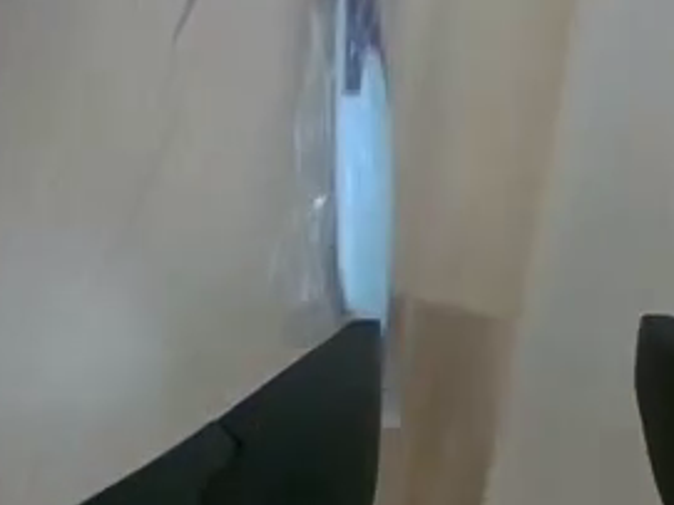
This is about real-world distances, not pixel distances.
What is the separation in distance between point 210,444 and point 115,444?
100mm

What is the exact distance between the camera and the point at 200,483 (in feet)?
0.214

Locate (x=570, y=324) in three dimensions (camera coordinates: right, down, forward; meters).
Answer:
(0.053, 0.016, 0.179)

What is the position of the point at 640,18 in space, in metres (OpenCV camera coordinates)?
(0.076, -0.058, 0.191)

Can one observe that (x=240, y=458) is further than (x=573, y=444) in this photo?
No

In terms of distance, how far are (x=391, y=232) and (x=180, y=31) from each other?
6.3 centimetres

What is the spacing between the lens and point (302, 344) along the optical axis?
0.171 m

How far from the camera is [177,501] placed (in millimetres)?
63

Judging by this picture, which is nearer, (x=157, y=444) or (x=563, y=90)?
(x=157, y=444)

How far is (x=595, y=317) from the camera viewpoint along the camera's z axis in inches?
7.07

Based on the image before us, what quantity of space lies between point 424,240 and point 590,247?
0.131 ft

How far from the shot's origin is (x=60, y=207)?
0.555ft

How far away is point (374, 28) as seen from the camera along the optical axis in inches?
7.00

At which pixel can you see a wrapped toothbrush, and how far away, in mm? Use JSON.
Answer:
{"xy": [354, 125], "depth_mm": 171}

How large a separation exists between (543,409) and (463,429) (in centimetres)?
1.9

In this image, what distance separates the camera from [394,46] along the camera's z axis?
0.182 meters

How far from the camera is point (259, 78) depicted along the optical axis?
0.177m

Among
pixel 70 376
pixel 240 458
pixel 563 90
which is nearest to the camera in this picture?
pixel 240 458
